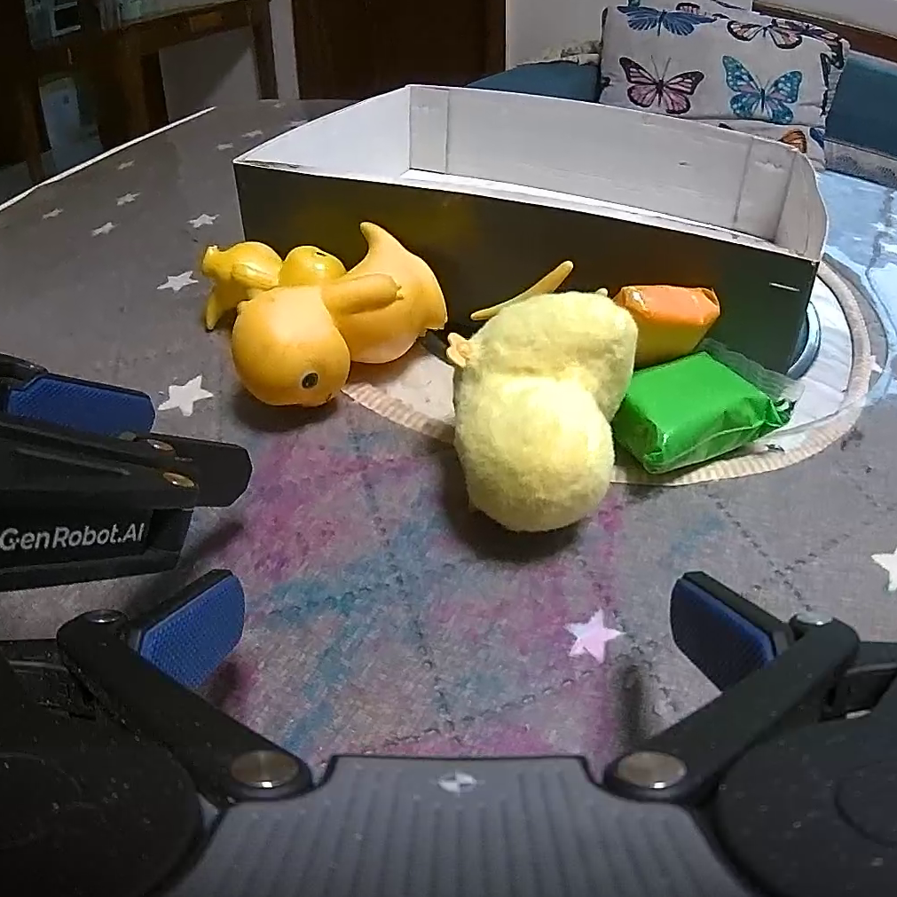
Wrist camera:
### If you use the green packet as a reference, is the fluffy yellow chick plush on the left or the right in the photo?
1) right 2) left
2)

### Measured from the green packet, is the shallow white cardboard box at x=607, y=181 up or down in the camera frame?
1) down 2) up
2)

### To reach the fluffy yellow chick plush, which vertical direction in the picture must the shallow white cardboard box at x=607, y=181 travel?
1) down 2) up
1)

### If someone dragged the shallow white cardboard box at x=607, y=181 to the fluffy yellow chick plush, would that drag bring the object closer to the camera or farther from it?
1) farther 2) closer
2)

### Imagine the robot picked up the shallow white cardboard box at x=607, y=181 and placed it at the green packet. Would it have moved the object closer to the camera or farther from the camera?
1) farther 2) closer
2)

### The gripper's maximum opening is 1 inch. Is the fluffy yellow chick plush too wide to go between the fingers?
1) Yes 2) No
1)

